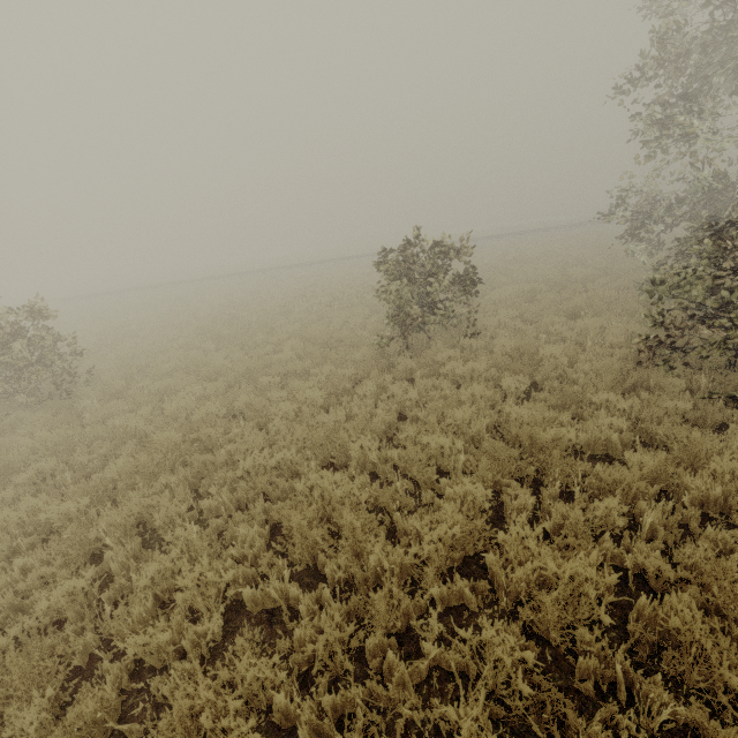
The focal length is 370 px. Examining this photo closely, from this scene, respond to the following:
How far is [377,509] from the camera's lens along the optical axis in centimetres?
525

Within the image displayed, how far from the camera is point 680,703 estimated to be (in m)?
2.71

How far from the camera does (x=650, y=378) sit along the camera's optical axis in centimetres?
687

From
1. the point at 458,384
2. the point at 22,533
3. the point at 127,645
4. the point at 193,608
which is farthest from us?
the point at 458,384

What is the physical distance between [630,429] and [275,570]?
18.4 ft

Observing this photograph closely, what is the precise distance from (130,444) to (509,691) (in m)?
7.22

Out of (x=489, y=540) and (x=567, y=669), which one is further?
(x=489, y=540)

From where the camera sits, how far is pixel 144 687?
11.4 feet

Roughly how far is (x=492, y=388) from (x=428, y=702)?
569 centimetres

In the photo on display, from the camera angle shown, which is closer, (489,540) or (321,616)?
(321,616)

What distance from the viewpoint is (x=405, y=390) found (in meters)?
8.14

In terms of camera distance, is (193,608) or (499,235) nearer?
(193,608)

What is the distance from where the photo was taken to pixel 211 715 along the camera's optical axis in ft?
9.41

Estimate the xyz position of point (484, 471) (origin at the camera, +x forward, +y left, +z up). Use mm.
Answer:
(5176, -1626, -1431)

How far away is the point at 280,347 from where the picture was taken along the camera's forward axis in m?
11.4

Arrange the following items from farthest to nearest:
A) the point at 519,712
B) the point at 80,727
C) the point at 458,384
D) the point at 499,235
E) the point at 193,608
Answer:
the point at 499,235
the point at 458,384
the point at 193,608
the point at 80,727
the point at 519,712

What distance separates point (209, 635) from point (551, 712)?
3036 mm

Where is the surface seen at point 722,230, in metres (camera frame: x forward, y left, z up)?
(6.45, -6.17, 2.43)

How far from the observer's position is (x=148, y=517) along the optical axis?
5242 mm

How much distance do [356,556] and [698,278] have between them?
23.1ft

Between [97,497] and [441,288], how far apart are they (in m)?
8.08
